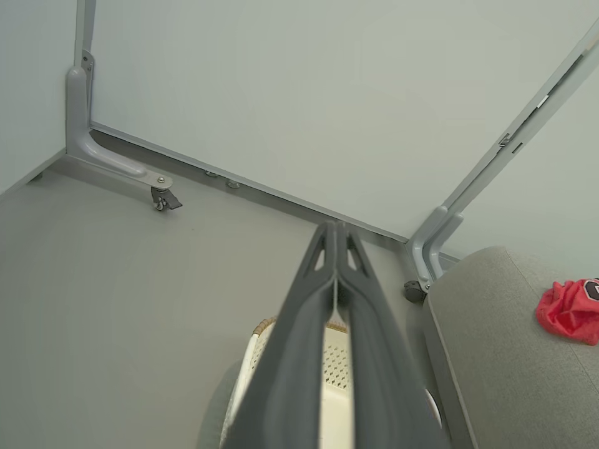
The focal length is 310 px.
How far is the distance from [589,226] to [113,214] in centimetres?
139.1

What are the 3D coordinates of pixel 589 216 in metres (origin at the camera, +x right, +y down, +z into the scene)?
(0.948, -0.024, 0.895)

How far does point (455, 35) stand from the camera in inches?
23.69

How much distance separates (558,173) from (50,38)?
46.41 inches

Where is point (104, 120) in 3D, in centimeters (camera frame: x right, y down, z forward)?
(-45.3, -24.3, 73.3)

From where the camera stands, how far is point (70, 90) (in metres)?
0.556

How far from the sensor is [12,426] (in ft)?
1.289

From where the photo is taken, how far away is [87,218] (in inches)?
25.52

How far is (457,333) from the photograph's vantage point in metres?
0.601

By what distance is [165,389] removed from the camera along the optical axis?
0.489m

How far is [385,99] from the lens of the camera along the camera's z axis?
2.264 feet

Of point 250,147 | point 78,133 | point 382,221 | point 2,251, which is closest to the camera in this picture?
point 2,251

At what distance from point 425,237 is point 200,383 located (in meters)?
0.733

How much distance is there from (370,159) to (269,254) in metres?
0.356

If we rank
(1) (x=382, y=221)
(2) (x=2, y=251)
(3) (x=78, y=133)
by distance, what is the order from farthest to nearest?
(1) (x=382, y=221)
(3) (x=78, y=133)
(2) (x=2, y=251)

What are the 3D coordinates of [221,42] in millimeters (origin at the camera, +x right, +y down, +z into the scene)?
(-158, -373, 624)

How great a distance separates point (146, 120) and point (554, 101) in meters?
0.987

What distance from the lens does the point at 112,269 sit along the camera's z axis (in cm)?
59.4

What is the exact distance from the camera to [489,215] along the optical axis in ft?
2.952

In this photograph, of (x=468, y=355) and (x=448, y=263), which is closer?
(x=468, y=355)

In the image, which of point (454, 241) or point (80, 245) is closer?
point (80, 245)

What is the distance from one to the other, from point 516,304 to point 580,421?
0.634 ft

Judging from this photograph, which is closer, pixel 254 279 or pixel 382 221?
pixel 254 279
